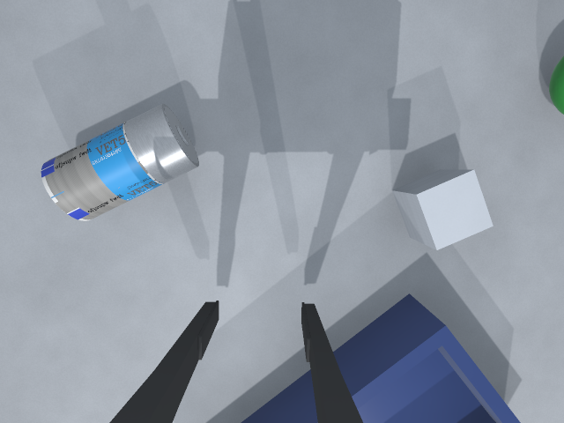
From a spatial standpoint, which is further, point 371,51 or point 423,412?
point 423,412

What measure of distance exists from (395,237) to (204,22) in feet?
0.508

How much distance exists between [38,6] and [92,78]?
0.041 m

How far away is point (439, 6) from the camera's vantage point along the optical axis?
0.167m

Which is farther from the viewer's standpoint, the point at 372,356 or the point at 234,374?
the point at 234,374

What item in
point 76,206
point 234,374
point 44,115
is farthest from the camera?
point 234,374

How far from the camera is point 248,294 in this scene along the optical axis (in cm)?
18.3

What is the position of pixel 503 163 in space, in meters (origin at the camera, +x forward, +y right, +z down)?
(0.180, 0.126, -0.027)

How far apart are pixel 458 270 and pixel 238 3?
191 millimetres

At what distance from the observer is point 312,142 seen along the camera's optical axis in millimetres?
173

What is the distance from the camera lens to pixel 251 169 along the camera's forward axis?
174mm

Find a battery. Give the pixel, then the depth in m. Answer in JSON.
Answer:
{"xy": [120, 164], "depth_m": 0.138}

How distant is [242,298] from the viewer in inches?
7.21

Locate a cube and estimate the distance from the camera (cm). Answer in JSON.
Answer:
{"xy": [443, 207], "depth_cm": 15.1}

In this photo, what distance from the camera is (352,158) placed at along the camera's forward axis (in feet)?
0.576

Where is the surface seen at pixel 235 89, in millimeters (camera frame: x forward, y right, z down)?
(168, -24, -65)

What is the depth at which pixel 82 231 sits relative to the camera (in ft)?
0.570

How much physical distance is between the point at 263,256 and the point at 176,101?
3.78 inches

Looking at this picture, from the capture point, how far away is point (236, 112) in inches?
6.66
